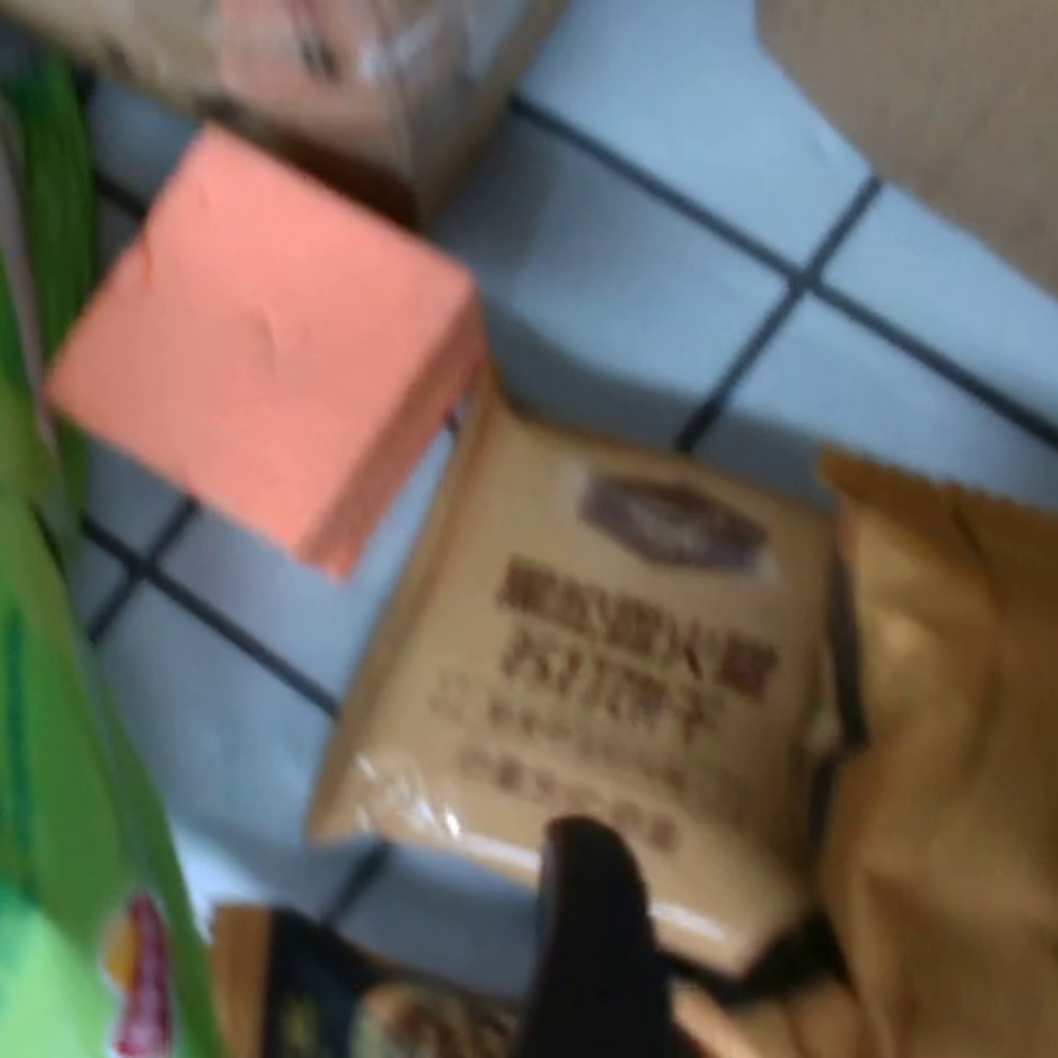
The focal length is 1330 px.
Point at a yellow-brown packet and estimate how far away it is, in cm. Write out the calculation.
Position in the image: (596, 644)
Edges: (391, 606), (803, 743)
Size in the image = √((803 - 391)² + (743 - 606)²) = 434 px
True size ≈ 4.8 cm
Distance from the camera = focal length · true size / size in the image = 1330 · 4.8 / 434 = 14.7 cm
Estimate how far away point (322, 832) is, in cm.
15.7
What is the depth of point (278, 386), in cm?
15.1
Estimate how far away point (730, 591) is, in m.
0.150
